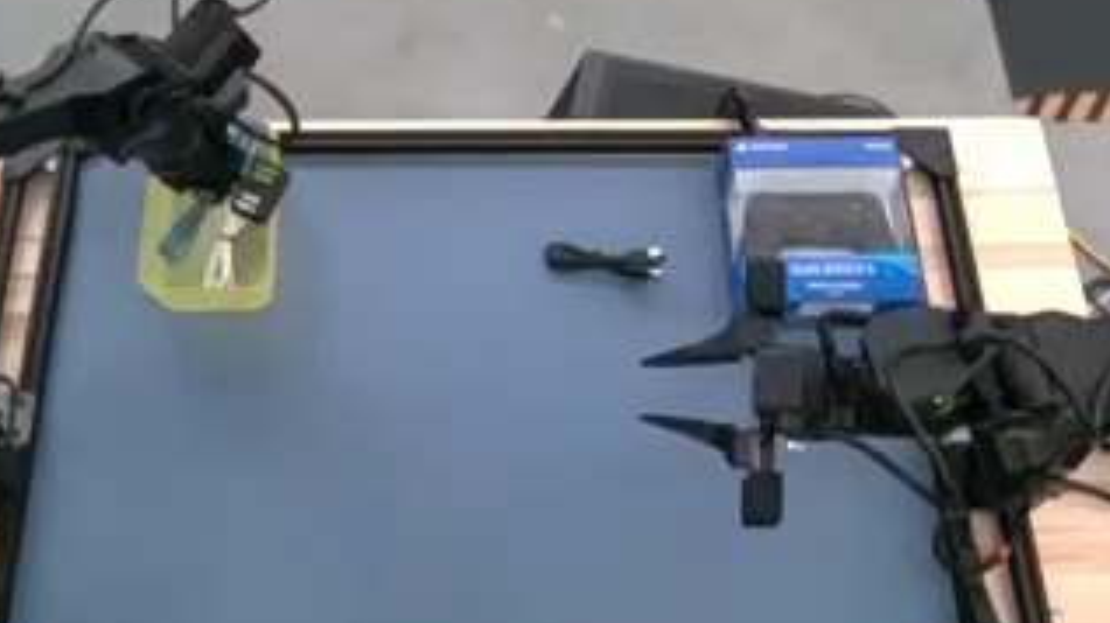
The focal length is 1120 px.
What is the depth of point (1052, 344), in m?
0.73
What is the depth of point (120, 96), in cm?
81.6
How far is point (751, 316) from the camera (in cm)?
76.9
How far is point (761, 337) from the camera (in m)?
0.77
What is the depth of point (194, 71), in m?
0.90
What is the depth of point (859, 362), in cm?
75.0
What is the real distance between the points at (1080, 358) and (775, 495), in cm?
21.6
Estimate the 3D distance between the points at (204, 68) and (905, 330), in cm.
56.2
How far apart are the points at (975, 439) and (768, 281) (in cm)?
31.2
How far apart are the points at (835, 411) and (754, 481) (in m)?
0.07
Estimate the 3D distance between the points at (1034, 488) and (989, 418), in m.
0.25
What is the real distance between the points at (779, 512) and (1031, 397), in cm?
17.7
